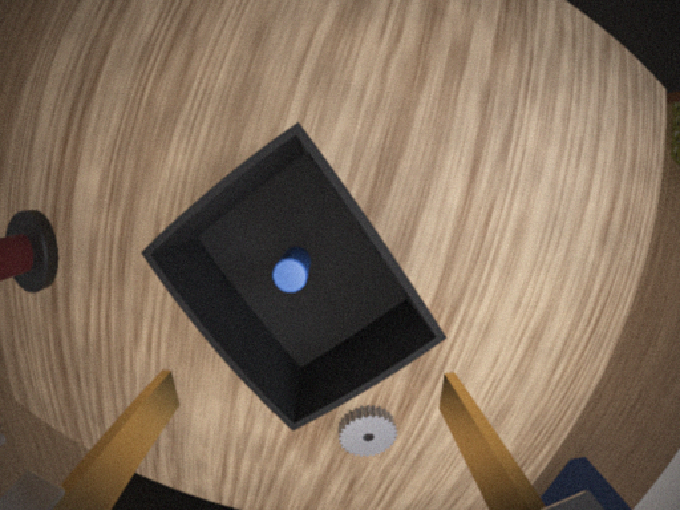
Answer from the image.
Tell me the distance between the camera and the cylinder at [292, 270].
Roughly 19.9 cm from the viewpoint.
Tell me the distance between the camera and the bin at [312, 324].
Roughly 25.9 cm from the viewpoint.
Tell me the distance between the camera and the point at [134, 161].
Roughly 23.0 cm from the viewpoint.
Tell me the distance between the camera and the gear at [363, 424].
Roughly 26.5 cm from the viewpoint.
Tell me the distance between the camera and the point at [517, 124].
Roughly 23.8 cm from the viewpoint.
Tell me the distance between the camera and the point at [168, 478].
Roughly 29.7 cm from the viewpoint.
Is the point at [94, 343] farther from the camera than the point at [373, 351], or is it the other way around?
I'd go with the point at [94, 343].
